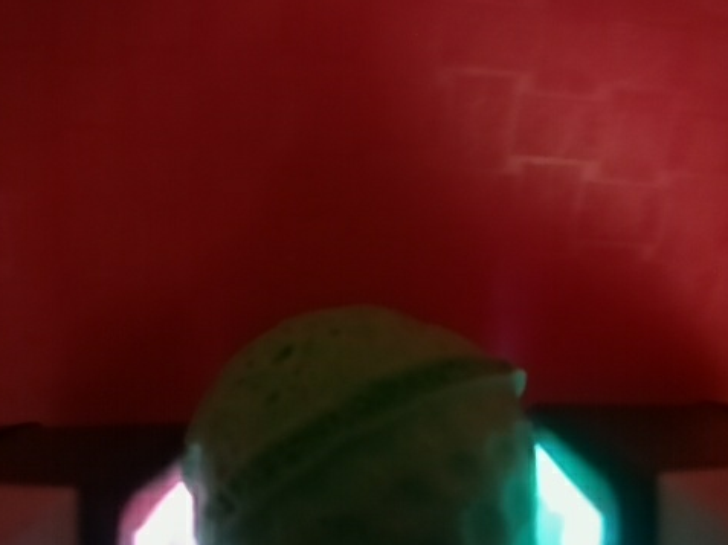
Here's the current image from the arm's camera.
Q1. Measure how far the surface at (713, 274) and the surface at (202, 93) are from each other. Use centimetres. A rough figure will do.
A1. Around 7 centimetres, point to point.

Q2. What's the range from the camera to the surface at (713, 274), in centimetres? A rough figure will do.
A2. 7 centimetres.

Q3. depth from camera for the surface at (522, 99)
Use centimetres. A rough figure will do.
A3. I'd estimate 6 centimetres.

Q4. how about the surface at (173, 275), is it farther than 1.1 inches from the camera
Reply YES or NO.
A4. YES.

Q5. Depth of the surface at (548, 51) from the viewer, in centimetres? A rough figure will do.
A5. Maybe 6 centimetres.

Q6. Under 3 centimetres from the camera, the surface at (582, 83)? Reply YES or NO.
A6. NO.

